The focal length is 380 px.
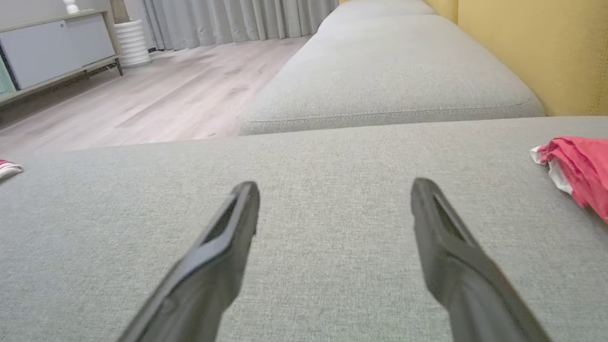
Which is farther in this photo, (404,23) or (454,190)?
(404,23)

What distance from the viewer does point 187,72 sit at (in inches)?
111.23

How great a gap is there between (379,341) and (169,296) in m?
0.166

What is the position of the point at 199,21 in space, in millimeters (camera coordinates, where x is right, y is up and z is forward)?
(-1042, 1498, 3816)

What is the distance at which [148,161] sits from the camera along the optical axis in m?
0.467

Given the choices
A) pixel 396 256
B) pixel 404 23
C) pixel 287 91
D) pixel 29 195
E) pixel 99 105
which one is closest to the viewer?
pixel 396 256

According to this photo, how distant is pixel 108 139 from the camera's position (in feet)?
5.651

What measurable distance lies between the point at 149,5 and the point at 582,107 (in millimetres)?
4101

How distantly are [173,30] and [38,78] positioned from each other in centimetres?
183.0

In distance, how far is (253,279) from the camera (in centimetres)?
25.6

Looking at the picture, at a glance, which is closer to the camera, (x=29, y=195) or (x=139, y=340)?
(x=139, y=340)

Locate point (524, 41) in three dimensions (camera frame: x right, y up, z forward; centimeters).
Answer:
(45.2, 26.7, 73.9)

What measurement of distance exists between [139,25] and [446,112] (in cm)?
327.0

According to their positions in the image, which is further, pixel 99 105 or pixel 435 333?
pixel 99 105

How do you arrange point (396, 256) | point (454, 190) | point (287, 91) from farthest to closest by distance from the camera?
point (287, 91) → point (454, 190) → point (396, 256)

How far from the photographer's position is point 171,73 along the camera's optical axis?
2.848 m

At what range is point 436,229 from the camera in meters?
0.087

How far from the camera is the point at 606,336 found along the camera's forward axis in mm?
186

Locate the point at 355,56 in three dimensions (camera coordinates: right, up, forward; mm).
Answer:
(120, 265, 866)

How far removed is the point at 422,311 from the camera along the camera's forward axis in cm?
21.6

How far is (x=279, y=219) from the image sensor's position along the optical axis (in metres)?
0.307

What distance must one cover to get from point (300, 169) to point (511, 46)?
0.701 meters

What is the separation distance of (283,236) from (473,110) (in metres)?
0.455
